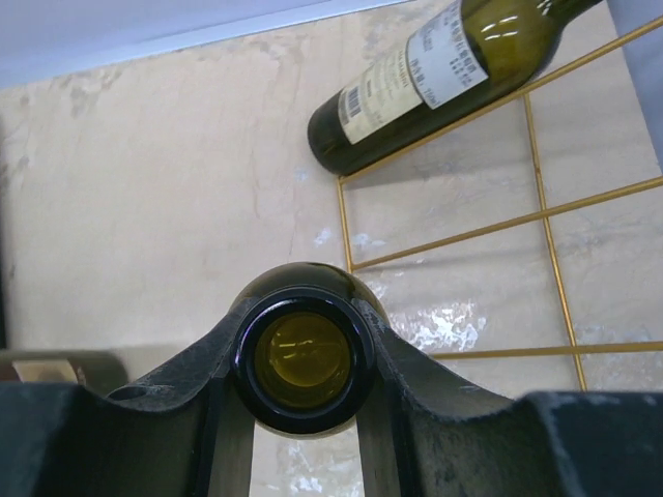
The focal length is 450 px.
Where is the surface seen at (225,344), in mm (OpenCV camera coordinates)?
(-24, 22, 101)

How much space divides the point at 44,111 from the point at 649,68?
66.1 cm

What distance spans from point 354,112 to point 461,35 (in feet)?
0.344

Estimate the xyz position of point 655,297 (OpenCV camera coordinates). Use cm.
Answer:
(28.9, 4.4, 41.2)

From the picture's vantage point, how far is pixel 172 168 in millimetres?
483

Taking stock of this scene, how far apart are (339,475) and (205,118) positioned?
389mm

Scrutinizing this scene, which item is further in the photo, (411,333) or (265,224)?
(265,224)

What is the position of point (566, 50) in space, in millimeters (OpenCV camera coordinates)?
(239, -203, 471)

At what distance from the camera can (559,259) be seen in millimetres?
426

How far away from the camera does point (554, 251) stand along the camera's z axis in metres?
0.423

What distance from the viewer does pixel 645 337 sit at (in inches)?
15.94

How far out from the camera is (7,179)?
499mm

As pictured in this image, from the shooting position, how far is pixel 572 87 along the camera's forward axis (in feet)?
1.516

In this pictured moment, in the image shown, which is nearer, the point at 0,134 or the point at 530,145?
the point at 530,145

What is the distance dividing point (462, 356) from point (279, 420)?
0.343m

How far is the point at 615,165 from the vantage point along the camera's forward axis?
0.441 metres

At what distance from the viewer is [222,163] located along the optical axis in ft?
1.570

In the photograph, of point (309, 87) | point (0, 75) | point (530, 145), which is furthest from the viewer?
point (0, 75)

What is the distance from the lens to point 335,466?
1.323ft

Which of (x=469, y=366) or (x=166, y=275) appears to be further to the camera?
(x=166, y=275)

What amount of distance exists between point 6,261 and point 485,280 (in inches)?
19.91

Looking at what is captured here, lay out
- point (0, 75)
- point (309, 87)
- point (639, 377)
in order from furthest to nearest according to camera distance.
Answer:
1. point (0, 75)
2. point (309, 87)
3. point (639, 377)

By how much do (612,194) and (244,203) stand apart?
12.75 inches
